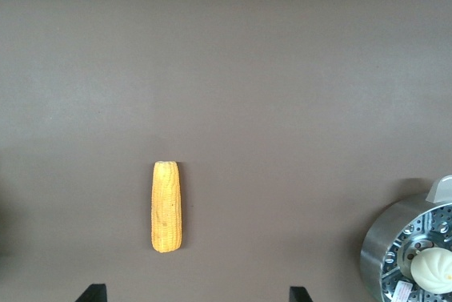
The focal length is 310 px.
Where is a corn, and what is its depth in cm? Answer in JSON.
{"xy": [166, 207], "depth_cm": 50.8}
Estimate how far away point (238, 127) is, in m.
0.531
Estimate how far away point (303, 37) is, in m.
0.508
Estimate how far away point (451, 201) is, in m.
0.467
